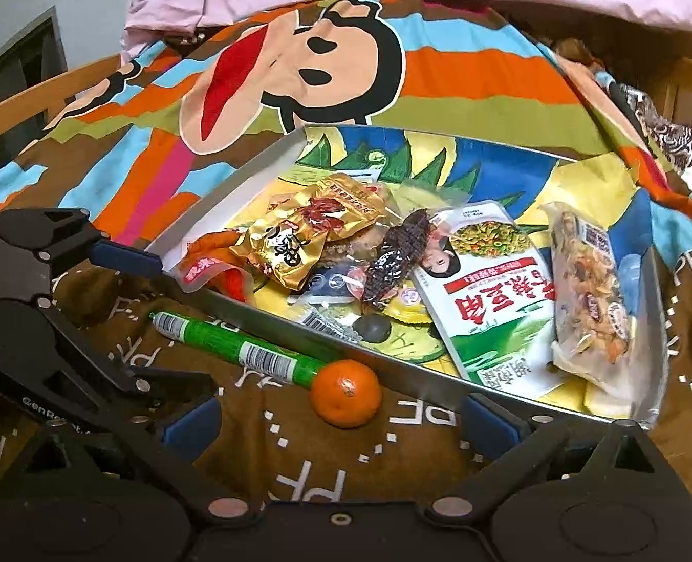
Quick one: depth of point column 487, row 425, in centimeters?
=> 10.6cm
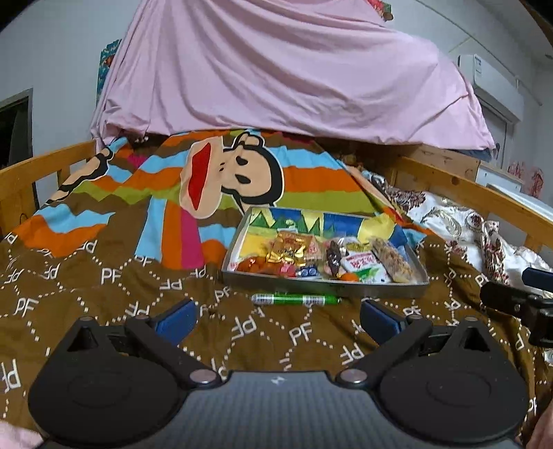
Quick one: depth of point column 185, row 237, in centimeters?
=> 48.0cm
